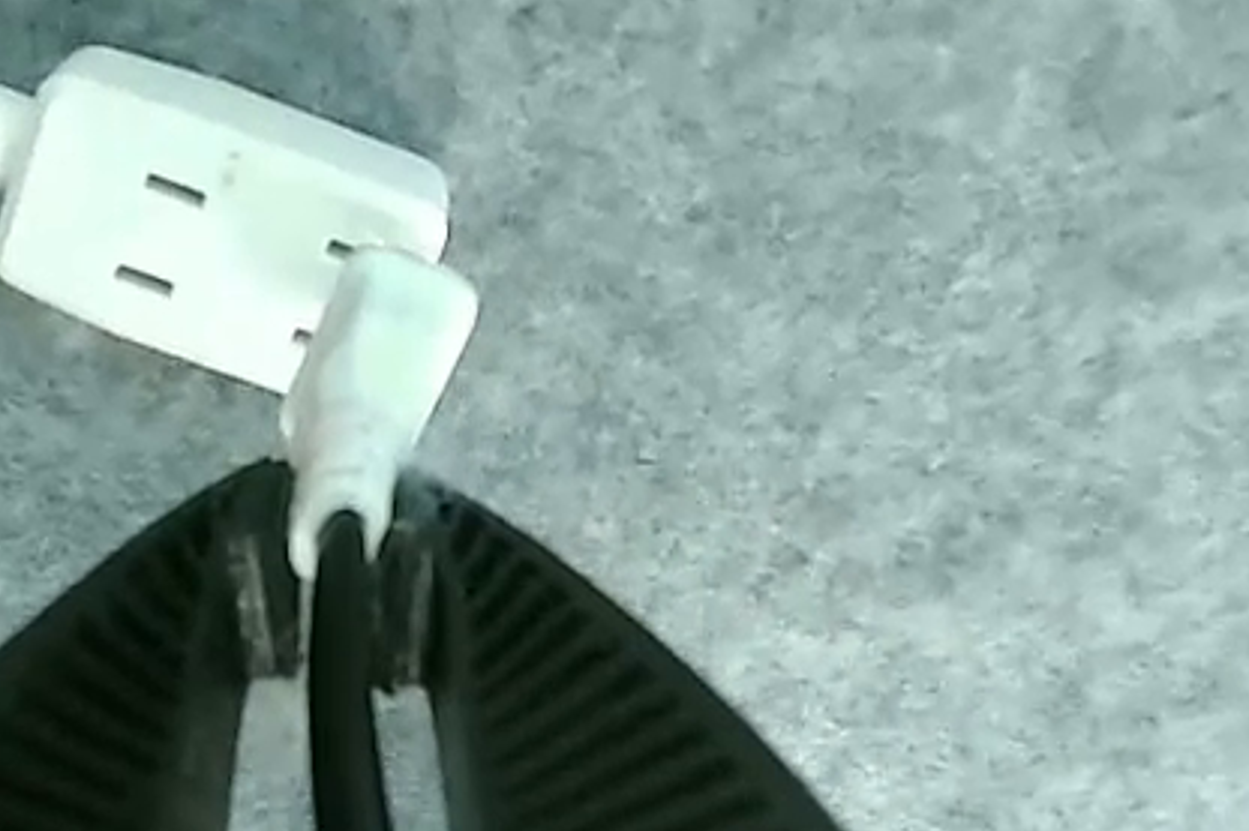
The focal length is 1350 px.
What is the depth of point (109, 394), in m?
0.184
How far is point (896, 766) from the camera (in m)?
0.209
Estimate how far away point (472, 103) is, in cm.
16.7
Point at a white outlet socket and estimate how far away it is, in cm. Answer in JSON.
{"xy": [214, 226], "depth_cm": 15.4}
